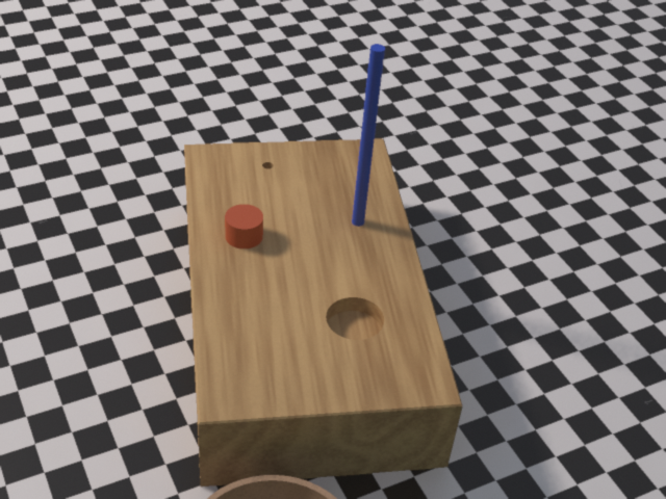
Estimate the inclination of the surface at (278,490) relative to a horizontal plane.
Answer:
82 deg.
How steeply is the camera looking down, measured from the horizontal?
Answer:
43 deg.
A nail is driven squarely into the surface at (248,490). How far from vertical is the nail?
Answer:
85 deg.
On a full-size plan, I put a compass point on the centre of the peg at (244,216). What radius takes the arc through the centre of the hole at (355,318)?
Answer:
5 cm.
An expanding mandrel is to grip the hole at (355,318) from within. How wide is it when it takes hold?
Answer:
2 cm.
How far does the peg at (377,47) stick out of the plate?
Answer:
7 cm.
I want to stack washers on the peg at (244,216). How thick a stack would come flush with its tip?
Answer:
1 cm.
